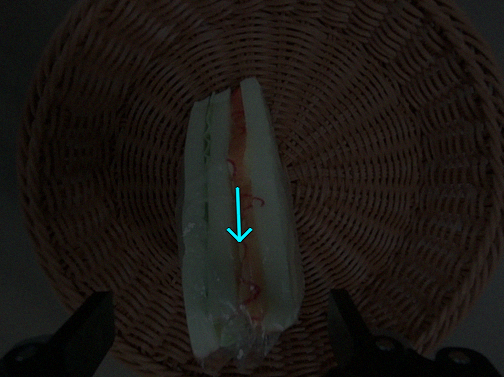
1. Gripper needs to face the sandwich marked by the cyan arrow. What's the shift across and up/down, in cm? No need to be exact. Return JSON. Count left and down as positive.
{"left_cm": 0, "down_cm": -2}
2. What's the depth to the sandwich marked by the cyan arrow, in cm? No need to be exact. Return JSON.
{"value_cm": 17}
